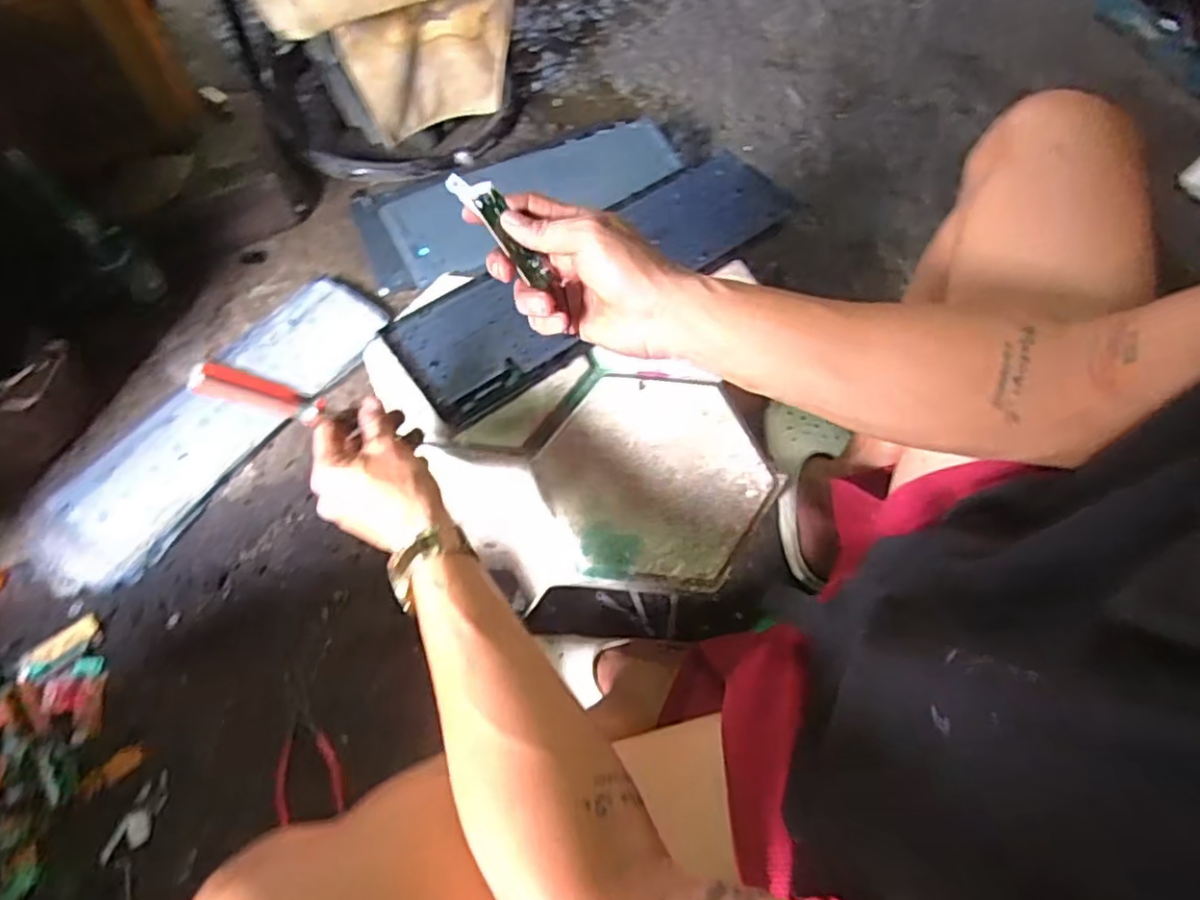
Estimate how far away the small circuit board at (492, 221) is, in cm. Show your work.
Edge pixels: (453, 172), (550, 289)
Actual span ~ 9.8 cm
Span in the image = sqrt((550 - 453)**2 + (289 - 172)**2) = 152 px
Focal length ~ 660 px
Depth = focal length * actual span / span in the image = 660 * 9.8 / 152 = 42.6 cm
